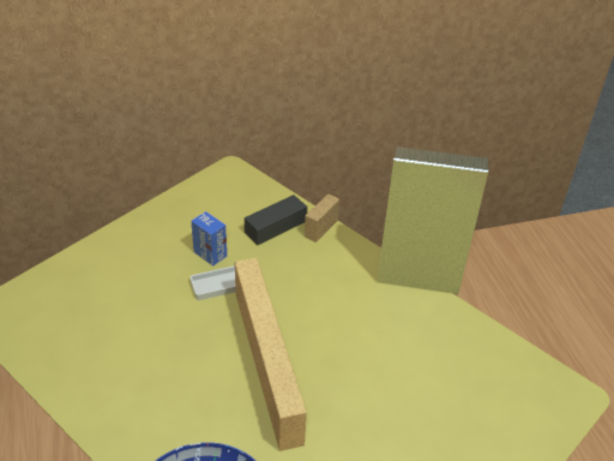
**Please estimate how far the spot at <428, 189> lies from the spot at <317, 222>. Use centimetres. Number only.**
18.5

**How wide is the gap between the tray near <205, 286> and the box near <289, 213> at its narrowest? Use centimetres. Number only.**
4.7

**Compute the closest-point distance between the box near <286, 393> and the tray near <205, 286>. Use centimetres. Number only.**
0.6

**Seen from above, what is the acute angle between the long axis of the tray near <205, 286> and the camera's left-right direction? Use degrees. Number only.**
20

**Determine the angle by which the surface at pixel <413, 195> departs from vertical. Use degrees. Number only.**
0

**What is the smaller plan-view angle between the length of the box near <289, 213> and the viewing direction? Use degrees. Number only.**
50

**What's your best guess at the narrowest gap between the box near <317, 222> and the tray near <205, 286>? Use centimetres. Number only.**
10.0

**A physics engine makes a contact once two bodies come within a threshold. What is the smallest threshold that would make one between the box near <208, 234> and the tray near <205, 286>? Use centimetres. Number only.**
1.6

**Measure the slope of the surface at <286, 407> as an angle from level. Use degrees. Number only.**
1

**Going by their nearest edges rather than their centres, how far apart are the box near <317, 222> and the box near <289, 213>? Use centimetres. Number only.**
1.4

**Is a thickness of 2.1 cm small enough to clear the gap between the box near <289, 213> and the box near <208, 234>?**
yes

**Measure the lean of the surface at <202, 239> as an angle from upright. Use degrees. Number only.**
0

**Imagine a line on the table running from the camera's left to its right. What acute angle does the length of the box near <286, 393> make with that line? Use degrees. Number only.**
75

